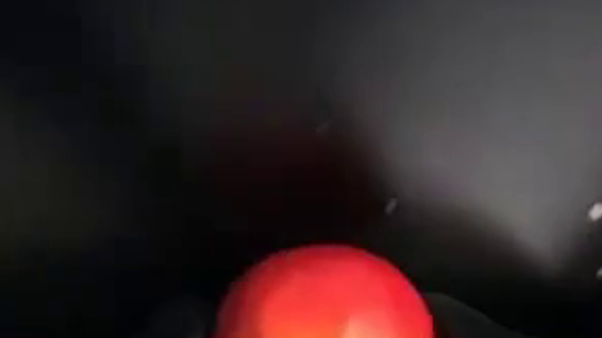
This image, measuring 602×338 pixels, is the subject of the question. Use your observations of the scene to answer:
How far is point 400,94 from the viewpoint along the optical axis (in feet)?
0.321

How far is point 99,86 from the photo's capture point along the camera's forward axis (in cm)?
8.4

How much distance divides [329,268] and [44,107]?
0.042 metres

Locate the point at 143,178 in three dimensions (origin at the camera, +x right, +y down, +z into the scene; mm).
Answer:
(-22, 1, 95)

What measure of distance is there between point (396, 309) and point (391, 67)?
3.3cm

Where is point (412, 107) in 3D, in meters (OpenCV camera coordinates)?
(0.016, -0.009, 0.100)

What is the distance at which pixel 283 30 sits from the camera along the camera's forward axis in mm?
85

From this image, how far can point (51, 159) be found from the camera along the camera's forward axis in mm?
90

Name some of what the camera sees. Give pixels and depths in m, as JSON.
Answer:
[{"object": "round red fruit", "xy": [325, 332], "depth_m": 0.087}]

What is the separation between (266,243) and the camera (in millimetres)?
110

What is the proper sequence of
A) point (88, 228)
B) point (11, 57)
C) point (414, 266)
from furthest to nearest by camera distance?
point (414, 266), point (88, 228), point (11, 57)

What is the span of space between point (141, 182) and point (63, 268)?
0.070ft

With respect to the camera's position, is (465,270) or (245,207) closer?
(245,207)

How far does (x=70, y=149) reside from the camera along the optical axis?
89 mm

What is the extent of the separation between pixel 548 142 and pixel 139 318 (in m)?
0.074

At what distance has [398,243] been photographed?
0.387ft

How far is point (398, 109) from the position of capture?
0.099 meters

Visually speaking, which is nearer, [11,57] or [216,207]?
[11,57]
